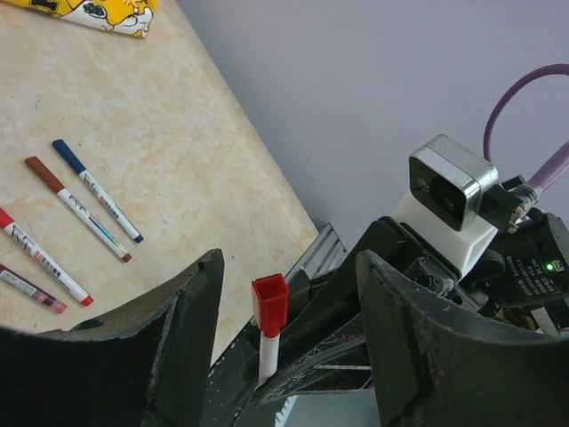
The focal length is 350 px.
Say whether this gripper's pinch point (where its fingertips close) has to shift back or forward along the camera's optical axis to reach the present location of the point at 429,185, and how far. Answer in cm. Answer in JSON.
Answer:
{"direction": "forward", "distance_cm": 4.2}

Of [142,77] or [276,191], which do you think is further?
[276,191]

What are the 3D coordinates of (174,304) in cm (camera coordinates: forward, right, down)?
(8.9, -2.9, 2.3)

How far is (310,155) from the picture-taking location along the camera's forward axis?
30.35 inches

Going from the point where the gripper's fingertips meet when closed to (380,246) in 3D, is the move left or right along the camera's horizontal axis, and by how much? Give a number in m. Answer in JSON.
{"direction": "right", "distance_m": 0.054}

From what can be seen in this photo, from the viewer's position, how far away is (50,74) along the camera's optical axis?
0.41 metres

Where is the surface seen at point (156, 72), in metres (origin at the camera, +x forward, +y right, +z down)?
(0.568, -0.219, -0.233)

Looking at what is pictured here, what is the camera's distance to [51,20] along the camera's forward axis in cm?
44.6

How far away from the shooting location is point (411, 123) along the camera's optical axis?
674 millimetres

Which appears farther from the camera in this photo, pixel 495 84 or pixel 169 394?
pixel 495 84

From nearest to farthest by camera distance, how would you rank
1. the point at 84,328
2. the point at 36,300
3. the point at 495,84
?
the point at 84,328 < the point at 36,300 < the point at 495,84

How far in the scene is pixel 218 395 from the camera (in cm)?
40.1

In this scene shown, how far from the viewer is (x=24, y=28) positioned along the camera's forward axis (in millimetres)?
411

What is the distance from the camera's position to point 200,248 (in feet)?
1.58

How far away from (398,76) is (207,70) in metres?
0.38

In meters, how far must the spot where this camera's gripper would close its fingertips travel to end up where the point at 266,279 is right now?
0.01

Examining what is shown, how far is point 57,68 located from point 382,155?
0.56 metres

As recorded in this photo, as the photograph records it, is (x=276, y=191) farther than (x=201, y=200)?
Yes

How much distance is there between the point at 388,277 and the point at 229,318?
0.40m

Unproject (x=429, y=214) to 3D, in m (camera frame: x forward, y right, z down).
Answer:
(0.207, 0.084, 0.000)

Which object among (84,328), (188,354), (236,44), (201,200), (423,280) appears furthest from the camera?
(236,44)

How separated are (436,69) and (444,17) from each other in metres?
0.09

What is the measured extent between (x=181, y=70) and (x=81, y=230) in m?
0.39

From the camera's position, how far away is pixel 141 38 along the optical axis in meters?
0.58

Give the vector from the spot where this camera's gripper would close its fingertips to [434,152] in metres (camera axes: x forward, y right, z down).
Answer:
(0.036, 0.077, -0.052)

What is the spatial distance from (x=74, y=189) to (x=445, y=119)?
2.016 ft

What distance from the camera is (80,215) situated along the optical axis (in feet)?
1.18
